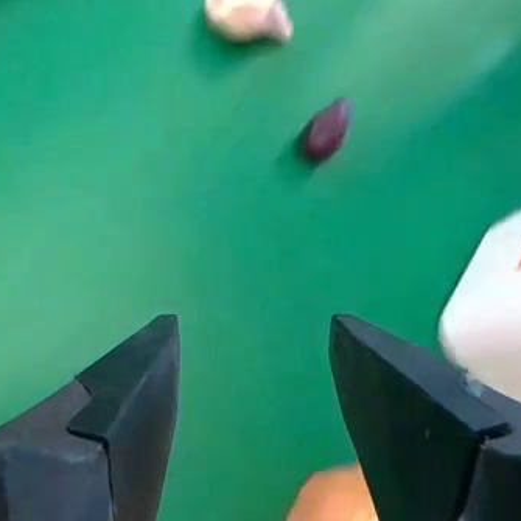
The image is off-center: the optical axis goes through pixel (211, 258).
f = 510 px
Can you work out the 3D position of the dark purple vegetable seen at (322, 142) relative to the camera? Please use x right, y down, z forward and give the numbers in cm.
(6.7, -7.0, 30.2)
Please provide the camera-relative position of the whitish garlic bulb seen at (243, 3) as an (x, y, z) triple in cm, using the convention x right, y down, z forward.
(1.9, -15.1, 29.8)
